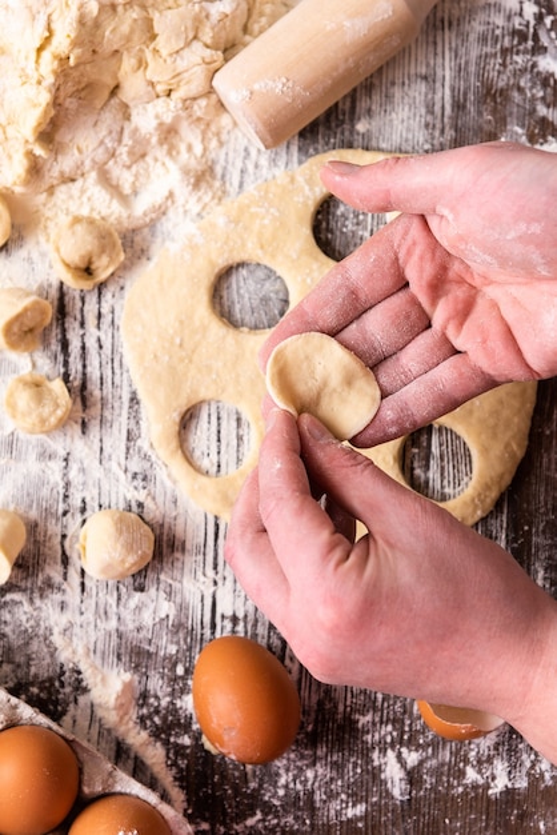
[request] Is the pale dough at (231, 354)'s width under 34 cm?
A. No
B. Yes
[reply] B.
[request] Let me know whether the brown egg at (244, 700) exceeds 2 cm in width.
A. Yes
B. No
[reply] A.
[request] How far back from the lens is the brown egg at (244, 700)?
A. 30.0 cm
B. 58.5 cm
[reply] B.
